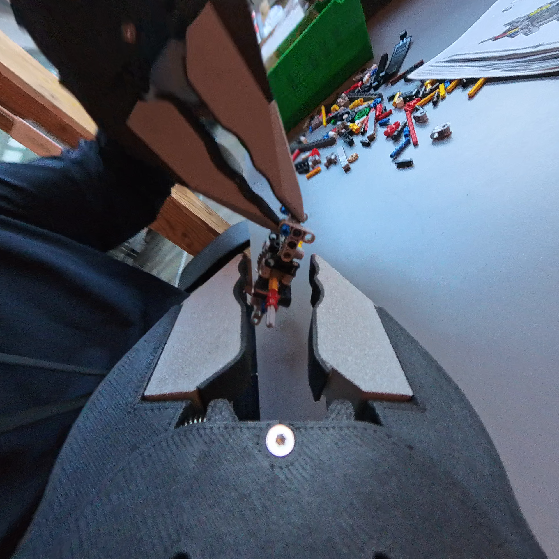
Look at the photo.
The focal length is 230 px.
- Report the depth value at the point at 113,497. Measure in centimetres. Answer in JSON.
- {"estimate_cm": 4.2}
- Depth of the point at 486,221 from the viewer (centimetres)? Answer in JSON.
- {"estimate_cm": 15.4}
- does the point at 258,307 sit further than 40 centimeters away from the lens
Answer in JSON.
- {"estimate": false}
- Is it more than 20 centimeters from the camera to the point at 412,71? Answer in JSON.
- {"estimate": true}
